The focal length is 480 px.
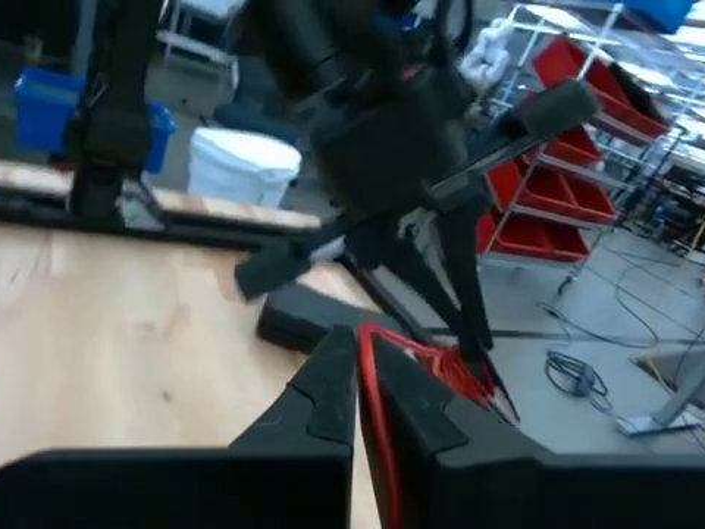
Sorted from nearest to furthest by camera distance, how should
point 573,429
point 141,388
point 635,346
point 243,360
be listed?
1. point 141,388
2. point 243,360
3. point 573,429
4. point 635,346

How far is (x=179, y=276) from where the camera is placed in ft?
1.776

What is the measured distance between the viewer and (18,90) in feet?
5.275

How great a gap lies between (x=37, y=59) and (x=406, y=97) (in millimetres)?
3423

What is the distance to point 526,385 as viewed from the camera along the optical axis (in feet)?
7.599

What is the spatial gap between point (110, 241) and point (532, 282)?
3.657 metres

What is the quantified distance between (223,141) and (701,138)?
451.4 centimetres

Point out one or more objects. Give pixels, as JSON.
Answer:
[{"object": "red cord", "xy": [372, 372]}]

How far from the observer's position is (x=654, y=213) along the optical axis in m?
4.719

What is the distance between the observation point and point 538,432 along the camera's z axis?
200.4cm

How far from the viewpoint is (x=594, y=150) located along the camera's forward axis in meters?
3.109

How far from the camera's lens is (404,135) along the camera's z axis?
8.42 inches

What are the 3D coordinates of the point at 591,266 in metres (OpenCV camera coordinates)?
(2.141, 0.021, 4.472)

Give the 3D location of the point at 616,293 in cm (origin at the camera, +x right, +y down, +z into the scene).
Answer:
(215.3, 23.6, 408.0)

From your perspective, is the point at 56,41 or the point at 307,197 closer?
the point at 56,41

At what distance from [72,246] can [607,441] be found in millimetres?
2312

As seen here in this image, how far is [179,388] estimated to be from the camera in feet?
1.281

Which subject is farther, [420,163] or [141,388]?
[141,388]
